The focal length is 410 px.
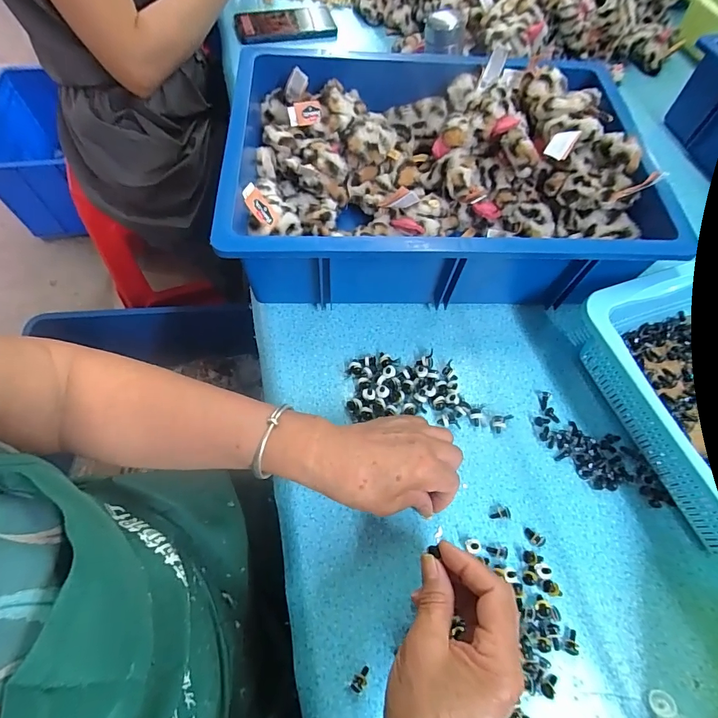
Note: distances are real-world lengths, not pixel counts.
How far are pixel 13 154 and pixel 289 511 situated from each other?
5.220 feet

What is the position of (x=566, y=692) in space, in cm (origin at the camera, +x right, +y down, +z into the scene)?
(15.8, 25.4, 31.4)

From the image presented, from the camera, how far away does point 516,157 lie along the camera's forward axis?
468 mm

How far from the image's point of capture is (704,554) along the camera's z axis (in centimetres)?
36.4

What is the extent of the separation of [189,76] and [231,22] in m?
0.114

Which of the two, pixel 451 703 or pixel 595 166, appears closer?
pixel 451 703

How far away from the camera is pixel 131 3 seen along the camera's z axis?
1.777 feet

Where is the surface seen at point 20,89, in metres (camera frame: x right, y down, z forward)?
(-1.146, -0.913, 1.399)

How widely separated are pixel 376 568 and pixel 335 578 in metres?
0.035

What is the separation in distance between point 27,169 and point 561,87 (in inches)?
56.00

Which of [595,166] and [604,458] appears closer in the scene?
[604,458]

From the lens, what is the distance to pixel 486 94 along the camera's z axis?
49.6 cm

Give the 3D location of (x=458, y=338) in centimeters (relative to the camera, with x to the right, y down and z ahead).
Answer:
(11.1, -2.2, 45.8)

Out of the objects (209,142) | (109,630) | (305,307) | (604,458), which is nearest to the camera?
(109,630)

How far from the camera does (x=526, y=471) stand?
0.394 m

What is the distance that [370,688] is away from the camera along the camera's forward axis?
12.29 inches

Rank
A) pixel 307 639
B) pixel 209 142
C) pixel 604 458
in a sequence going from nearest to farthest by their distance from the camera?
pixel 307 639
pixel 604 458
pixel 209 142

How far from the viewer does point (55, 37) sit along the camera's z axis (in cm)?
60.0

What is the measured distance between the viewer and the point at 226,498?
1.505 ft

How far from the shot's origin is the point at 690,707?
0.312 m

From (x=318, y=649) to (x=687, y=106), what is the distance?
0.875 metres

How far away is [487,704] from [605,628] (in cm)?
18.1

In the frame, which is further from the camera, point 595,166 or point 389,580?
point 595,166
